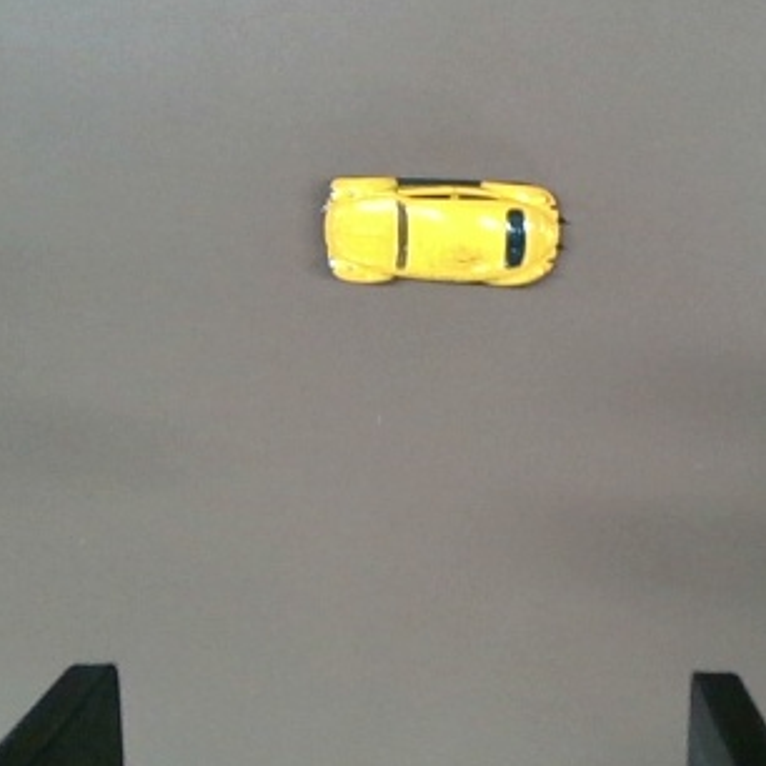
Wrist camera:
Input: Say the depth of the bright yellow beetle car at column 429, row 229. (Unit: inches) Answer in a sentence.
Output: The distance from the camera to the bright yellow beetle car at column 429, row 229 is 16.4 inches.
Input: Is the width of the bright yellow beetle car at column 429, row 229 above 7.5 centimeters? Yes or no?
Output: No.
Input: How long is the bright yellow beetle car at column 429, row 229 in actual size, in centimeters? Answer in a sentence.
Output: At its longest, the bright yellow beetle car at column 429, row 229 measures roughly 10.3 centimeters.
